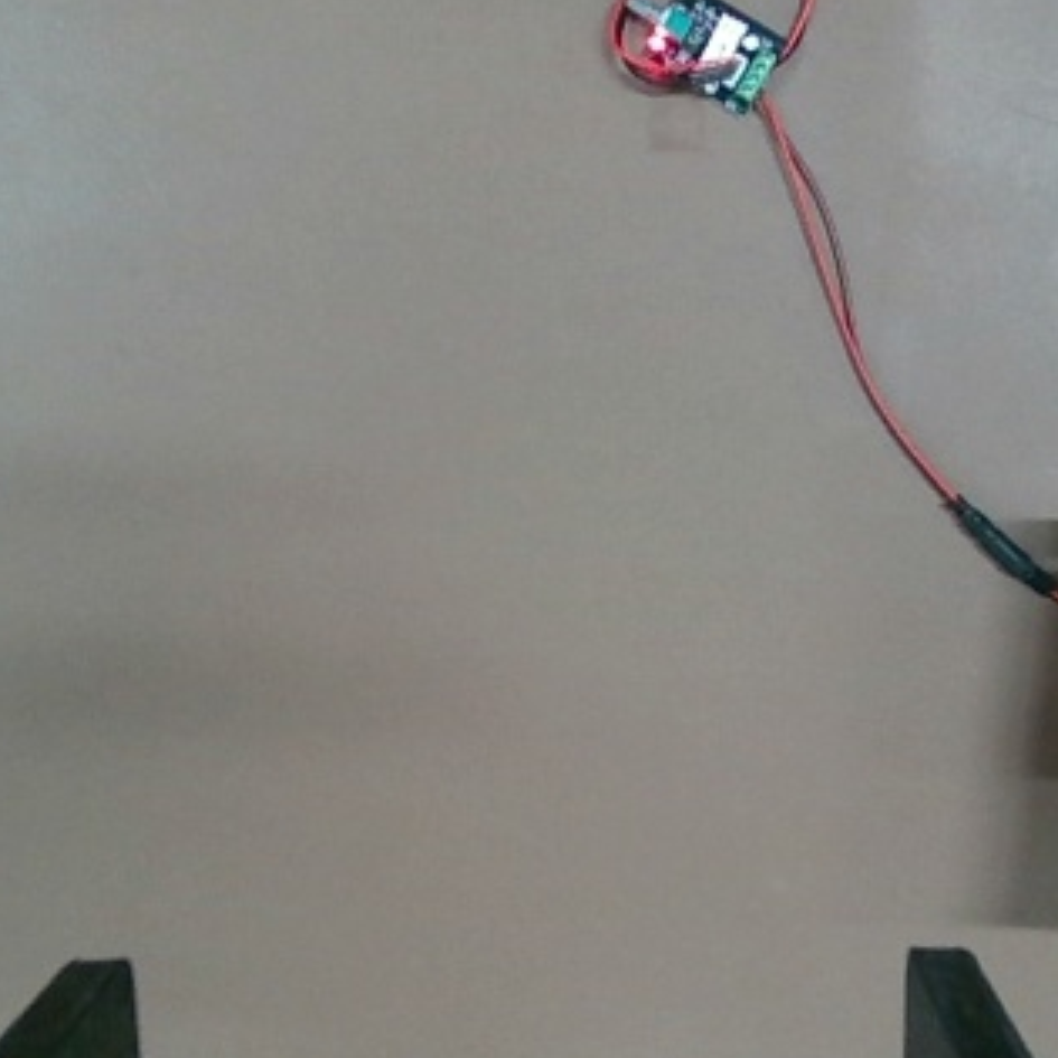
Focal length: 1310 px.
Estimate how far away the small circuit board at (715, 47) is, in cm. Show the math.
Real span: about 4.9 cm
Endpoints: (663, 14), (765, 79)
Span in the image = sqrt((765 - 663)^2 + (79 - 14)^2) = 121 px
Distance = focal length * real span / span in the image = 1310 * 4.9 / 121 = 53.0 cm
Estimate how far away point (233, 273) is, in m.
0.545
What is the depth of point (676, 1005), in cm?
59.8
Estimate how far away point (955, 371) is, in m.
0.556
